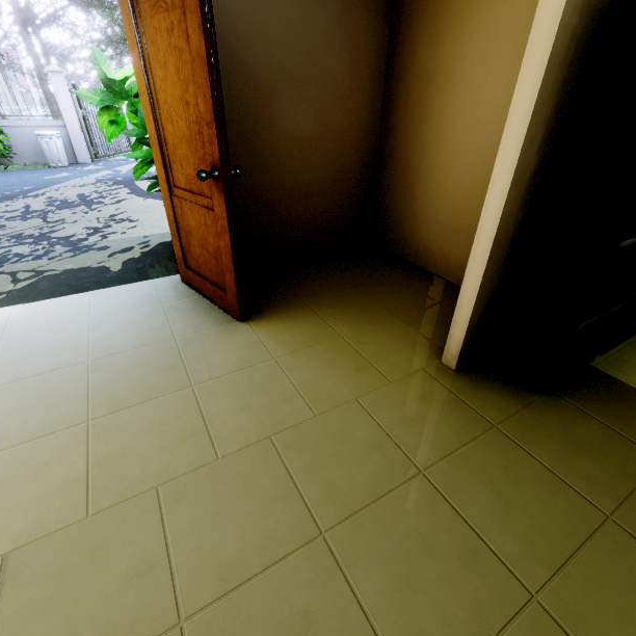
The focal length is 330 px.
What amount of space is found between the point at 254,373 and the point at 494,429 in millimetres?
1306

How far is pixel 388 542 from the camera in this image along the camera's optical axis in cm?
121

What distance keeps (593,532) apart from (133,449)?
191cm

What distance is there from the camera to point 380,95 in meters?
3.17

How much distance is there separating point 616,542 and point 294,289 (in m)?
2.36

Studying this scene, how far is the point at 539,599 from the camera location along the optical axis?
1077mm

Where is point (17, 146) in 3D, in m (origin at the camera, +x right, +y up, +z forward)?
(-9.15, 5.23, 10.13)

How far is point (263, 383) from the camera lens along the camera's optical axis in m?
1.89

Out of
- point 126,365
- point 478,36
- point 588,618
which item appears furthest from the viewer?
point 478,36

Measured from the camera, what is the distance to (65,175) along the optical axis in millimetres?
9177

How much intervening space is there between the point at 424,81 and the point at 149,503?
11.2ft

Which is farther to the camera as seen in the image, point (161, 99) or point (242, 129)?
point (242, 129)

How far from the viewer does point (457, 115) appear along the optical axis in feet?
8.44

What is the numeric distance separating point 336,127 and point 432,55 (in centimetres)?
93

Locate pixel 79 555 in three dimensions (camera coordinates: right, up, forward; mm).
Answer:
(-830, -828, 1166)

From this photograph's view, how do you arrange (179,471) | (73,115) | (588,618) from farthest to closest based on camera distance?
(73,115) → (179,471) → (588,618)

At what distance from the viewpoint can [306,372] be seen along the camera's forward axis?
77.8 inches

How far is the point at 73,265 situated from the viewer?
10.6 ft

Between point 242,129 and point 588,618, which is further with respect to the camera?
point 242,129

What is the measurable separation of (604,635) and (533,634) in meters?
0.21

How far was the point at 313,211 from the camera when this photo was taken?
3392mm

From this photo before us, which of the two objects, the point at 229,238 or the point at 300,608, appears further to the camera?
the point at 229,238

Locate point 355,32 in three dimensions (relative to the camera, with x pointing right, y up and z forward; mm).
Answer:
(323, 2408, 2794)
